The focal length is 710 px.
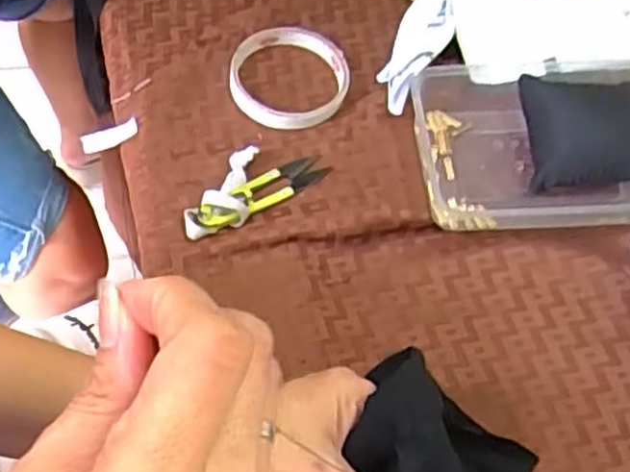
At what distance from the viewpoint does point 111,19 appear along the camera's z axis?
1.830ft

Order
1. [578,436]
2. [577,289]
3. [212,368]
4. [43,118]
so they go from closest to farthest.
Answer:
[212,368] → [578,436] → [577,289] → [43,118]

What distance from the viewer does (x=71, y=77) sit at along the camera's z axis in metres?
1.034

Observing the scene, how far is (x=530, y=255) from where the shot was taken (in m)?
0.525

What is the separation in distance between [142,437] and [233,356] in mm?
28

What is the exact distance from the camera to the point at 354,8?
60.2 centimetres

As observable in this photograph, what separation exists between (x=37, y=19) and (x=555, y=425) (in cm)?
82.1

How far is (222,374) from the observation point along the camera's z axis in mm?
157

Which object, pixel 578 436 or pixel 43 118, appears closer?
pixel 578 436

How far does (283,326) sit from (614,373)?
0.214 metres

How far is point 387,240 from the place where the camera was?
512 mm

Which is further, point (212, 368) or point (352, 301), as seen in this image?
point (352, 301)

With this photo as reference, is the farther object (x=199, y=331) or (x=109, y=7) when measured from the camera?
(x=109, y=7)

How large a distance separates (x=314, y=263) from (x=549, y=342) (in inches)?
6.33

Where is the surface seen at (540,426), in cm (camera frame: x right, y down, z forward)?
(13.8, 12.2, 46.8)

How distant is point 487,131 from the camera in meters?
0.559

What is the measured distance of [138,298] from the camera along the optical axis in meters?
0.179

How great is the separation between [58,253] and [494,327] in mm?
425

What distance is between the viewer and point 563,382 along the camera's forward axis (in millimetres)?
485

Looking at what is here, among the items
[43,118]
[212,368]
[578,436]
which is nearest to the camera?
[212,368]

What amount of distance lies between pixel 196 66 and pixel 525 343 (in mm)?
298

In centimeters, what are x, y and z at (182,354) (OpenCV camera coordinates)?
(-3.0, 2.7, 15.6)

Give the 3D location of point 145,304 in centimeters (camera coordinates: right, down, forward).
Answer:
(-4.3, 1.7, 17.7)
